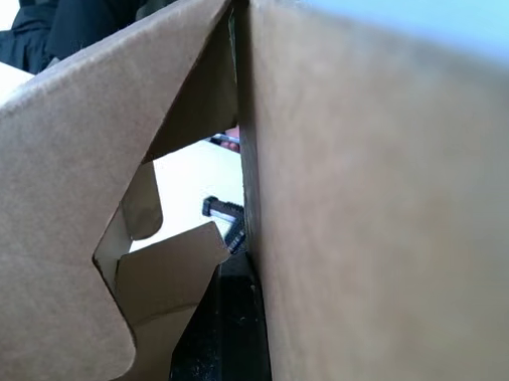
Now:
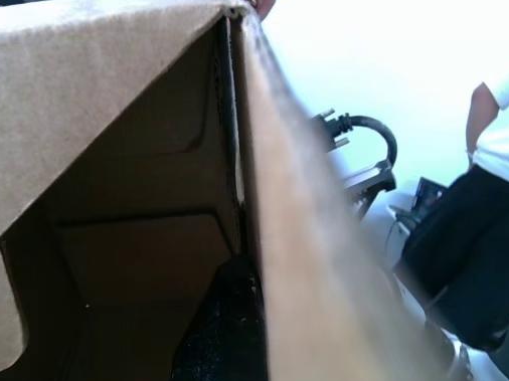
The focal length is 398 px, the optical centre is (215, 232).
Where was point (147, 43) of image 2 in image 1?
moved
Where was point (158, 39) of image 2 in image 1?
moved
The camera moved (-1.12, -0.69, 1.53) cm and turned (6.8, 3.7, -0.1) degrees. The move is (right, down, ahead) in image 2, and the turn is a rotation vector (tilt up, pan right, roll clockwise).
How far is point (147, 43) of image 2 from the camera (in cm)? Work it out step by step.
Same point in image 1: it moved, so can't triangulate
Depth by eye ≈ 5.2 cm
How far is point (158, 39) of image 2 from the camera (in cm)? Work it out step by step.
Same point in image 1: it moved, so can't triangulate
Depth by eye ≈ 5.2 cm
